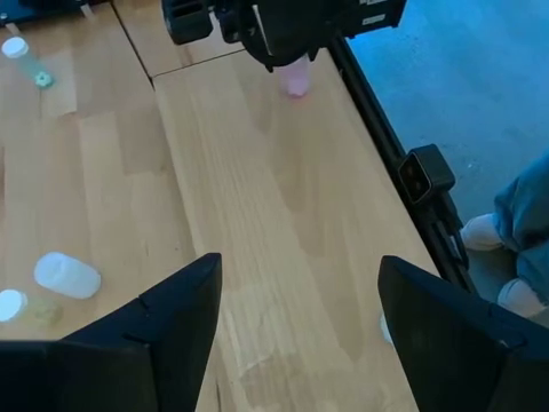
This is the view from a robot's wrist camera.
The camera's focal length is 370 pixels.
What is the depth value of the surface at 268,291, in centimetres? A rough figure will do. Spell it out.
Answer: thirty-two centimetres
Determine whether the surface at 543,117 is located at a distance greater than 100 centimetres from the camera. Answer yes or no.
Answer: yes
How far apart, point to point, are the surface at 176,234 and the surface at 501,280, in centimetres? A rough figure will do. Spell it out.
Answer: one hundred twelve centimetres
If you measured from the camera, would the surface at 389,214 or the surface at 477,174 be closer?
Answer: the surface at 389,214
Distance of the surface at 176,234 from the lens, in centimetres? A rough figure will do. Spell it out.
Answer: thirty-nine centimetres
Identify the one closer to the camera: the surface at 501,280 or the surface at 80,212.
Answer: the surface at 80,212
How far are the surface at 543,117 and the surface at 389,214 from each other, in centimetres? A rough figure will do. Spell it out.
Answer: one hundred forty-five centimetres
